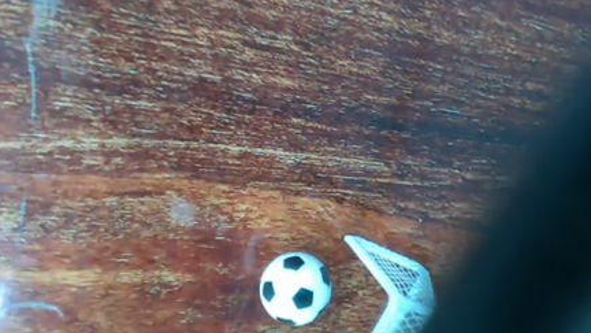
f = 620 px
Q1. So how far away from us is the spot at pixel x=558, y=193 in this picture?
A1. 36.4 cm

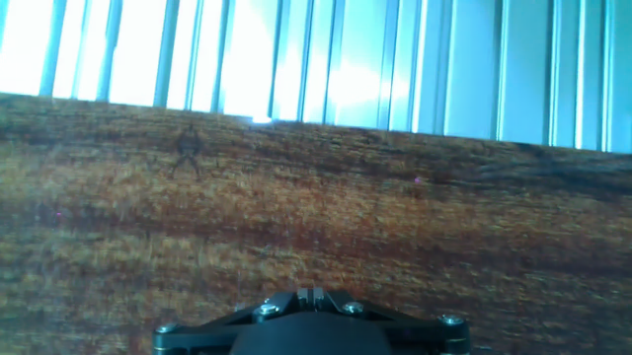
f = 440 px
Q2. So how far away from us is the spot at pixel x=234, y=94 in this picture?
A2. 32.0 cm

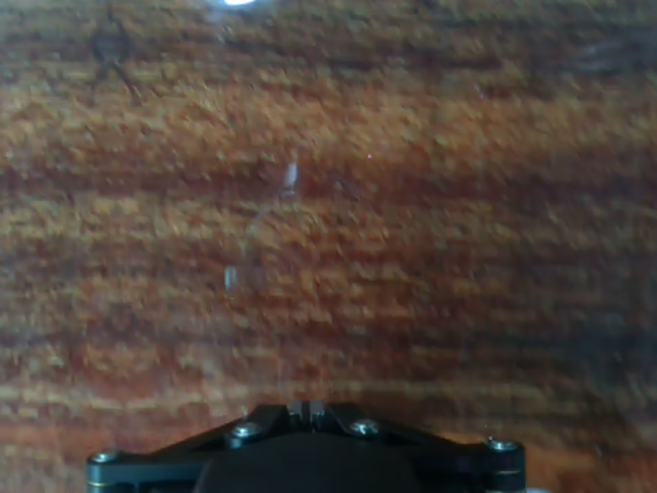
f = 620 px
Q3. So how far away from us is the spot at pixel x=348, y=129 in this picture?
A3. 26.3 cm

